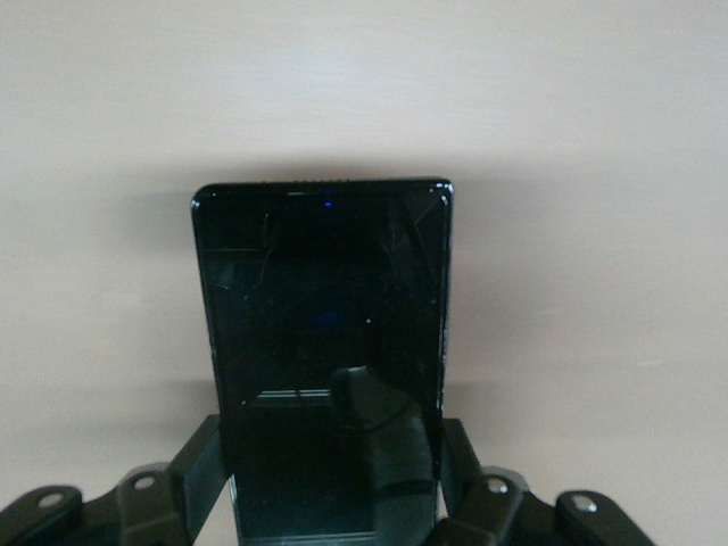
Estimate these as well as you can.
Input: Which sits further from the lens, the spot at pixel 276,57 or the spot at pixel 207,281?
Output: The spot at pixel 276,57.
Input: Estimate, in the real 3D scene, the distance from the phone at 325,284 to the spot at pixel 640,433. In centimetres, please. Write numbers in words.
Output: Fifteen centimetres.
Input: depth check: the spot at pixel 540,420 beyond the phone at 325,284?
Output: Yep.
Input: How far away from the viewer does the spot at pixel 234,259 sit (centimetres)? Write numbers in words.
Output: Twelve centimetres.
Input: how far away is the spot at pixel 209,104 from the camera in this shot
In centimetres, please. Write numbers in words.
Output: Fifteen centimetres.
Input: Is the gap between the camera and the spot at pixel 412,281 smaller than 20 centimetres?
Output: Yep.
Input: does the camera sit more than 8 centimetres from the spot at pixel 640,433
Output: Yep.
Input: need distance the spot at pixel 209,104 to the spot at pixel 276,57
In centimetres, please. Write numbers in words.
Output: Three centimetres.
